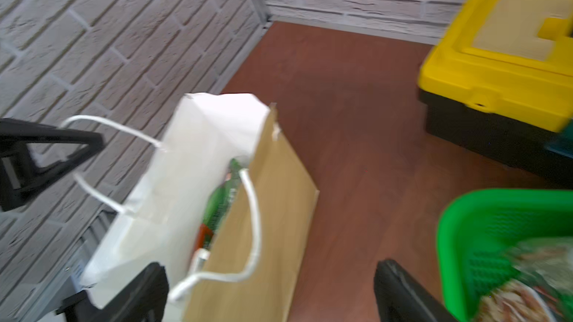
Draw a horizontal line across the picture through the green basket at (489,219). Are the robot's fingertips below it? yes
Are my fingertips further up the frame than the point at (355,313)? yes
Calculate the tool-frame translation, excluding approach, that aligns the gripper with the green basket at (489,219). right: 9.9 inches, down: 4.9 inches
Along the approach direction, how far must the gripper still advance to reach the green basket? approximately 6.3 inches
